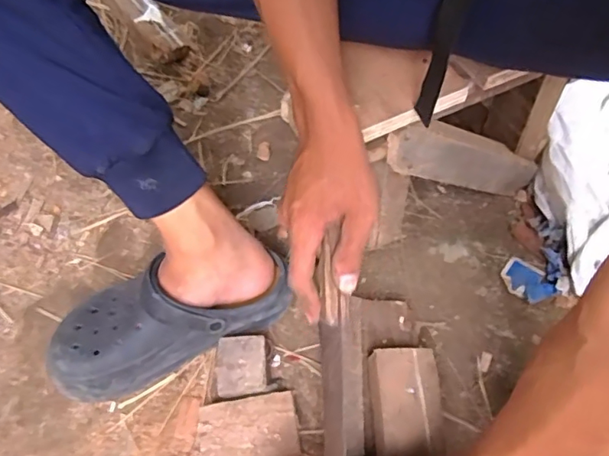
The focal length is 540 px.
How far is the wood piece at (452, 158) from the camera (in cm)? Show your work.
Endpoints: (387, 140), (535, 172)
Physical span ≈ 17.0 cm
Apparent span = √((535 − 387)² + (172 − 140)²) = 151 px
Distance = focal length × physical span ÷ apparent span = 540 × 17.0 ÷ 151 = 60.8 cm
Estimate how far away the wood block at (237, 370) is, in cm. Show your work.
Endpoints: (240, 336), (240, 396)
Physical span ≈ 6.6 cm
Apparent span = 396 − 336 = 60 px
Distance = focal length × physical span ÷ apparent span = 540 × 6.6 ÷ 60 = 59.4 cm
